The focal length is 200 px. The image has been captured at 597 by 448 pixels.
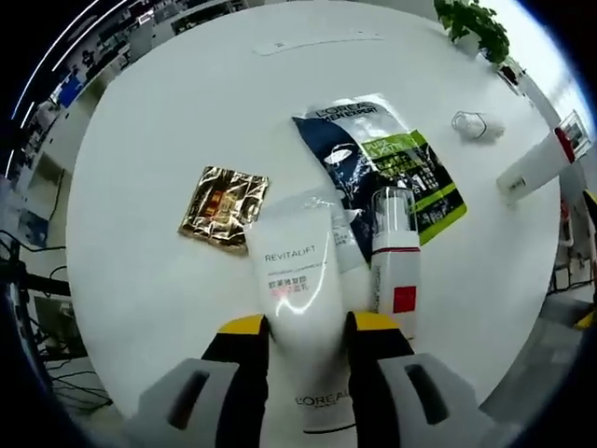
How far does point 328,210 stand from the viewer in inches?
5.47

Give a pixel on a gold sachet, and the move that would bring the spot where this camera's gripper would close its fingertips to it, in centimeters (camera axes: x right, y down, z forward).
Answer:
(224,203), offset (-5.9, -6.6, 2.2)

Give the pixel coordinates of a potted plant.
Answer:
(476,26)

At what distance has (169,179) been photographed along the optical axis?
0.516ft

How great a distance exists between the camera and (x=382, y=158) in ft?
0.498

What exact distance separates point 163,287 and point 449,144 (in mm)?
321

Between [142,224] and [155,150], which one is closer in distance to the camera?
[142,224]

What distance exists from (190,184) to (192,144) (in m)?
0.049

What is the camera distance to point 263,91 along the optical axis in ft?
0.611

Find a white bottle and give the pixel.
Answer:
(395, 271)

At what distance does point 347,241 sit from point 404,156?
96mm

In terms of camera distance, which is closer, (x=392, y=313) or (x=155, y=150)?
(x=392, y=313)

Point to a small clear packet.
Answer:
[476, 124]

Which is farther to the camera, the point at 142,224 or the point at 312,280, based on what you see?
the point at 142,224

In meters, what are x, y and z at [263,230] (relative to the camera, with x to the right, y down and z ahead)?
(-0.027, 0.005, 0.132)

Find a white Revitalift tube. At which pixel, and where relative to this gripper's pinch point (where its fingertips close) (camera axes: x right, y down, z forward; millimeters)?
(297, 271), offset (-1, -21, -6)

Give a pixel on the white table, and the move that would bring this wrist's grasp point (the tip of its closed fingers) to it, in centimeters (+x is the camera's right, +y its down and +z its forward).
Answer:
(149, 280), offset (-13.4, 0.0, 0.7)

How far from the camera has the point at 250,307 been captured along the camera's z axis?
12.7 centimetres

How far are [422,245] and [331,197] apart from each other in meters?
0.082

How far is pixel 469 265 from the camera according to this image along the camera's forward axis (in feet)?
0.425

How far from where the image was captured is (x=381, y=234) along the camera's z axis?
0.115 meters

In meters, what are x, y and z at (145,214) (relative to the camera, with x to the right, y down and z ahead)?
(-0.154, -0.009, 0.148)

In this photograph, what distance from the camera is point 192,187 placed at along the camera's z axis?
15.4cm
